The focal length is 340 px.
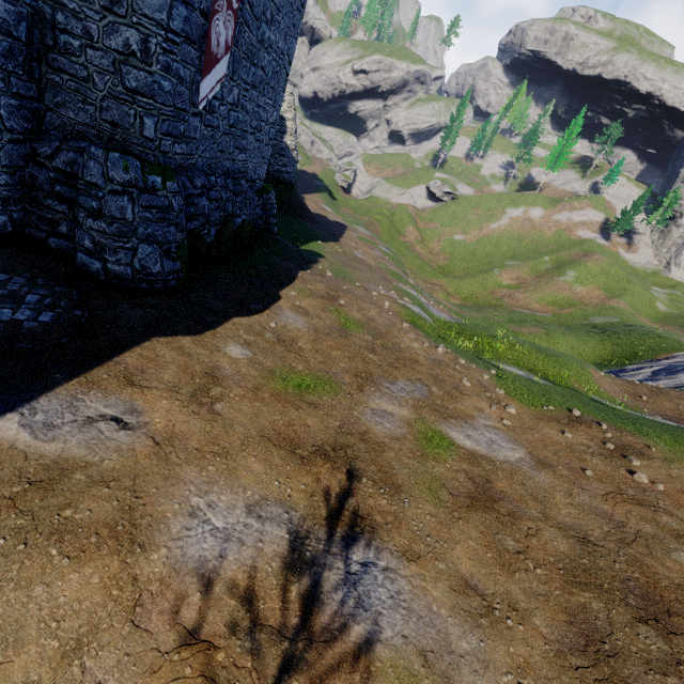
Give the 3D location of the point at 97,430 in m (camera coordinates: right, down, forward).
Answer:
(-3.49, 1.26, 4.88)

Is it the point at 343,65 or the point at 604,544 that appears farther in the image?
the point at 343,65

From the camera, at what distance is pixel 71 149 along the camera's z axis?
323 inches

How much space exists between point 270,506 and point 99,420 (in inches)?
111

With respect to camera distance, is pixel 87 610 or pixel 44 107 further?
pixel 44 107

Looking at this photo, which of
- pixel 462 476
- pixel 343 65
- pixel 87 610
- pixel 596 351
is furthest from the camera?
pixel 343 65

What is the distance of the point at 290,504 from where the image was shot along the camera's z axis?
5.11 metres

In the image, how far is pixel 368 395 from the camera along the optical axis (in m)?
8.29

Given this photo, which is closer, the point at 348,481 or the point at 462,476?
the point at 348,481

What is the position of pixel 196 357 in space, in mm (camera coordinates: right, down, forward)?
(-3013, 320, 7062)

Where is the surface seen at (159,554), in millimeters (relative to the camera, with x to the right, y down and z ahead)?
(-2088, 2430, 3918)

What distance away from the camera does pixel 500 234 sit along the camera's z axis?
220 ft

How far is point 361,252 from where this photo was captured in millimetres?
31172

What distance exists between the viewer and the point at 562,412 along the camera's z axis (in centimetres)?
1073

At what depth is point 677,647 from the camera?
458cm

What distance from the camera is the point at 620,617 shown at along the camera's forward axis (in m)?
4.92

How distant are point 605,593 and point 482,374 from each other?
7.11 metres

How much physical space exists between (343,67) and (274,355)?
312ft

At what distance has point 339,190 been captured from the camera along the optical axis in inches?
2827

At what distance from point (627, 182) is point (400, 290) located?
85.5m

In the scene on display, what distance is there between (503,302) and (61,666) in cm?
5610

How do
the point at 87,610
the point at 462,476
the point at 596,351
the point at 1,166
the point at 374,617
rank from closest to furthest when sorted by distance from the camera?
the point at 87,610 → the point at 374,617 → the point at 462,476 → the point at 1,166 → the point at 596,351

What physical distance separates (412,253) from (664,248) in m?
49.0
